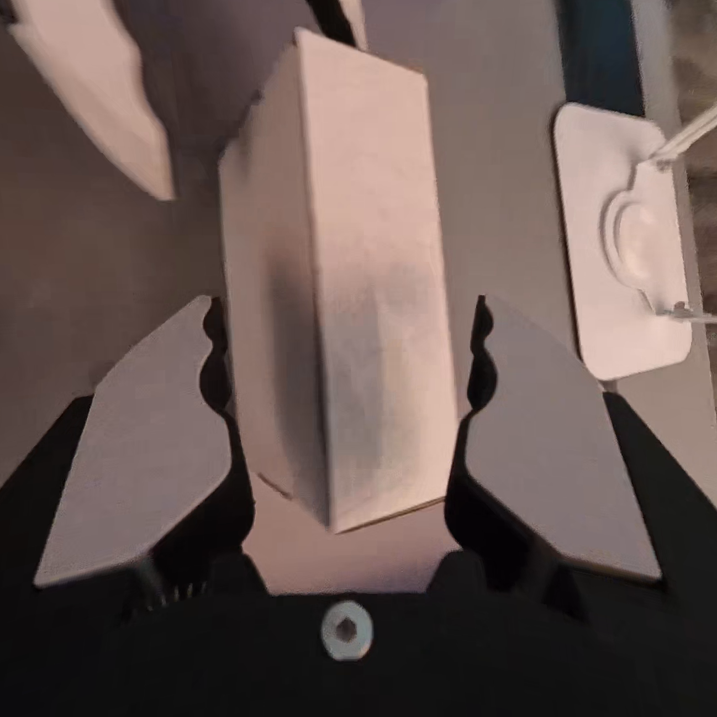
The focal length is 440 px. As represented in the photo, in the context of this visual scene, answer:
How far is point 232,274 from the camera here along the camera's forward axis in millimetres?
207

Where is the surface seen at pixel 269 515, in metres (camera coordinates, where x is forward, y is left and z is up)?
(0.237, 0.046, -0.078)

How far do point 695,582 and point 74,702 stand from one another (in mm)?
74

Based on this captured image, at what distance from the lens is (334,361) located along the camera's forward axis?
133 mm

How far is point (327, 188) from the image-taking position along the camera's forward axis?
5.20 inches

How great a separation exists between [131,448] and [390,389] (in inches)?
3.23

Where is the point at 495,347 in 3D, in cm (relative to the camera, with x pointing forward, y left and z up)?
(10.2, -3.1, 0.3)

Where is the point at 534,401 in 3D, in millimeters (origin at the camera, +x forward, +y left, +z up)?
(89, -35, -8)

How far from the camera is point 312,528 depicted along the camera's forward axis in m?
0.25

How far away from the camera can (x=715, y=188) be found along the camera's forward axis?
1956mm

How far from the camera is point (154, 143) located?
0.13 meters

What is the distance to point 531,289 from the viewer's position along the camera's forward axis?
1.084 ft

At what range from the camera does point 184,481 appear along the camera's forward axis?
0.241 feet

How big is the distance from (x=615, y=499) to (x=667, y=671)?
0.075 ft

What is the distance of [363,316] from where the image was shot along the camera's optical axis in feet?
0.46
